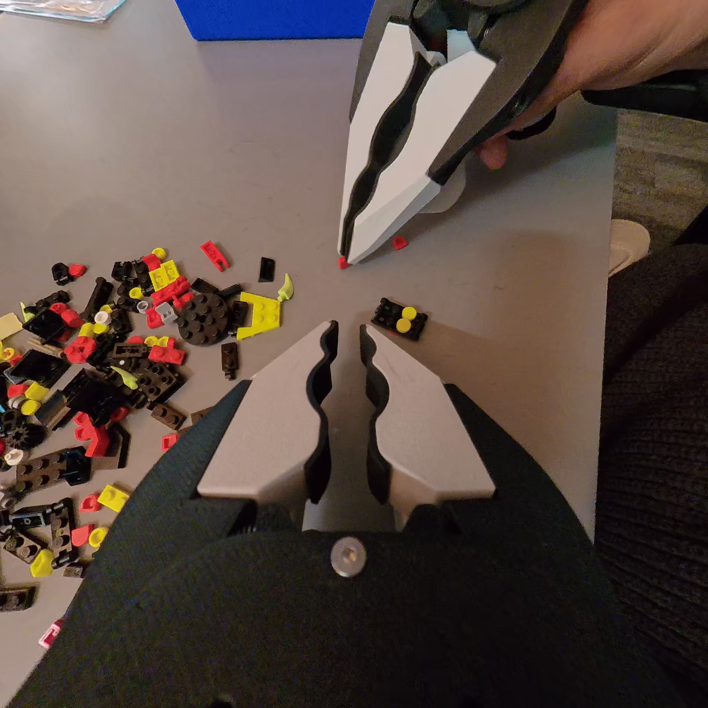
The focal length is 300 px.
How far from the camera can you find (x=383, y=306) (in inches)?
6.77

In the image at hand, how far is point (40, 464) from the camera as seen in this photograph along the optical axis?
148 millimetres

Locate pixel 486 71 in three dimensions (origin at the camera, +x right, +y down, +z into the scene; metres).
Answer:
(0.049, -0.105, 0.110)

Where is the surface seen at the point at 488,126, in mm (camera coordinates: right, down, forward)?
(51, -87, 114)

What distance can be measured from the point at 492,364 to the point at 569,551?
0.122 meters

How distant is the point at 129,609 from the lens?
1.77 inches

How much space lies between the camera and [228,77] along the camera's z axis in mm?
256

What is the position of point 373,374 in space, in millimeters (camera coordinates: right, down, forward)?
(7, 7, 105)

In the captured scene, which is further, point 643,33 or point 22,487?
point 22,487

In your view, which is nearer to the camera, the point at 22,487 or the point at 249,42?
the point at 22,487

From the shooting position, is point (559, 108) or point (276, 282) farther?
point (559, 108)

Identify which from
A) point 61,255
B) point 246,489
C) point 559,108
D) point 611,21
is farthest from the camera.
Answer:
point 559,108

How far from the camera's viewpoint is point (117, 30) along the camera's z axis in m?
0.282

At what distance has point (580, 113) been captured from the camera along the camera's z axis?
234 mm

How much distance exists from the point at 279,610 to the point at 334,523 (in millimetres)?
106

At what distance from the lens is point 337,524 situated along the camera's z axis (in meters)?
0.141

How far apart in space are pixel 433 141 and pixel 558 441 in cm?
15.4

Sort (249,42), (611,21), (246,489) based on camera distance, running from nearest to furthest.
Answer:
(246,489) → (611,21) → (249,42)

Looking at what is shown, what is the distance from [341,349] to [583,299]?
14.8 cm

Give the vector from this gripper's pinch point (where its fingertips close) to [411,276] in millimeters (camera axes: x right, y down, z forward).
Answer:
(36, -34, 34)

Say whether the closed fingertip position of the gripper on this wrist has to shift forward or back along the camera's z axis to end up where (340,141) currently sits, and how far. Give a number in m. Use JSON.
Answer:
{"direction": "forward", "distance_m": 0.075}

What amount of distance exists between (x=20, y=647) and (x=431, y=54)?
32.0cm

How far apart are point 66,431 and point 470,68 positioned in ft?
0.826

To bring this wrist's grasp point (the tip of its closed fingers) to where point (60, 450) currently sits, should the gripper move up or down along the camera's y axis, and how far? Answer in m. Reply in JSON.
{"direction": "down", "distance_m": 0.065}

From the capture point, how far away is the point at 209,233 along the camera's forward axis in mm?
201

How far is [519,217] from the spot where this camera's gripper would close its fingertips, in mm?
144

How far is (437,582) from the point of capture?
4.7cm
